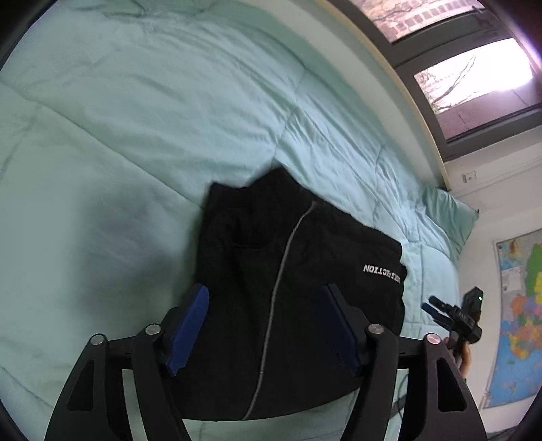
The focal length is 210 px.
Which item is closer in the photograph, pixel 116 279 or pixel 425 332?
pixel 116 279

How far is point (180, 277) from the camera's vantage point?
218 mm

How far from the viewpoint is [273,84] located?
0.388 meters

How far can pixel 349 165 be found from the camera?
520 millimetres

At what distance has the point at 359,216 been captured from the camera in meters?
0.497

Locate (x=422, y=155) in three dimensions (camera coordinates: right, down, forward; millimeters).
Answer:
(709, -346, 723)

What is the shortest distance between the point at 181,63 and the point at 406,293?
0.912m

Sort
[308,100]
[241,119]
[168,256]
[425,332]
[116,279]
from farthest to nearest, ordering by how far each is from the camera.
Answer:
1. [425,332]
2. [308,100]
3. [241,119]
4. [168,256]
5. [116,279]

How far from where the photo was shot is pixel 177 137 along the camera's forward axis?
243 mm

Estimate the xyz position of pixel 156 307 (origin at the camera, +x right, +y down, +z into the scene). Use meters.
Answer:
(-0.119, 0.082, 0.191)

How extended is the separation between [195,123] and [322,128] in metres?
0.334

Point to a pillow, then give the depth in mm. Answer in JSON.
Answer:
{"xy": [444, 210], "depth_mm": 761}

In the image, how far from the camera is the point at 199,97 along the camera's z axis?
27.2 centimetres

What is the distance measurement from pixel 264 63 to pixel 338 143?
0.287 m

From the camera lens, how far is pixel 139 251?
0.632ft

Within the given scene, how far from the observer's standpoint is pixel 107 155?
18.1 centimetres

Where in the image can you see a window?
(474, 75)

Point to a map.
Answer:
(518,315)

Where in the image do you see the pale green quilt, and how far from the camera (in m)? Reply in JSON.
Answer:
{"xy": [142, 112], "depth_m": 0.213}

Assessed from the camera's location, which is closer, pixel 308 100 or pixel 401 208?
pixel 308 100

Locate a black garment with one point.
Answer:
(298, 271)

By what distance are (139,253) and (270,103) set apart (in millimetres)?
364
